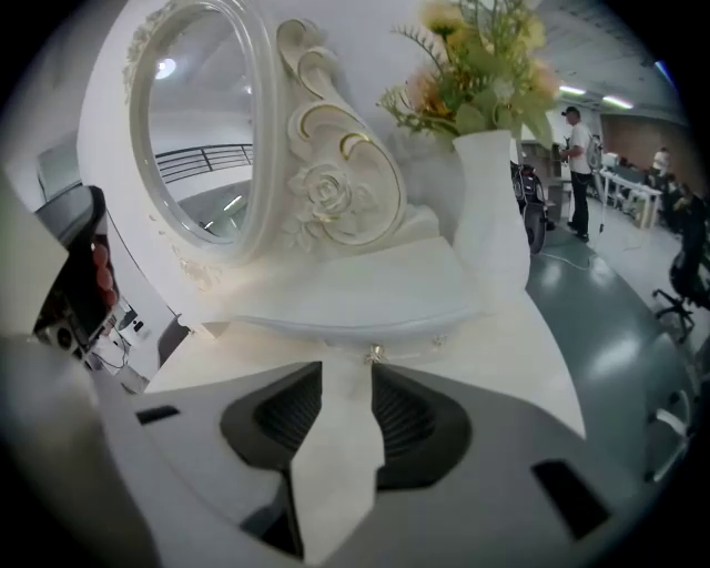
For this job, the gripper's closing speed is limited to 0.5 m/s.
> Check whether pixel (310,189) lies at a greater depth than pixel (352,246). Answer in JSON.
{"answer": false}
> How much distance separates the camera from pixel (261,301)? I need it in cm. Answer in JSON.
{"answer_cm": 25.5}
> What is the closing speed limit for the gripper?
0.5 m/s
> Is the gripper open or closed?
It is open
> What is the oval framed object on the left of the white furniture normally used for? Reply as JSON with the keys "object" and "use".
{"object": "mirror", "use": "seeing your own reflection"}
> camera to the spot at (332,337) distance pls
I need it in cm. Answer in JSON.
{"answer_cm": 15.3}
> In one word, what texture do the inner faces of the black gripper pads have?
Ridged
> Estimate the camera's range to the tall white vase at (488,211). I need it in cm. Answer in JSON.
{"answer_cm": 14.4}
